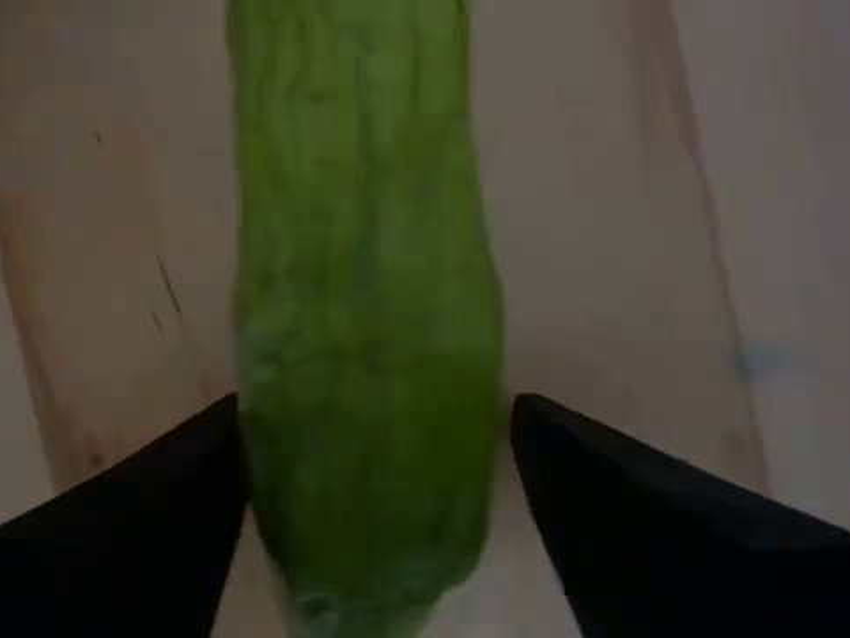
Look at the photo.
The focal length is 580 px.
Could you work out how far sideways the hand needs to shift to line up with the cucumber?

6 mm left or so.

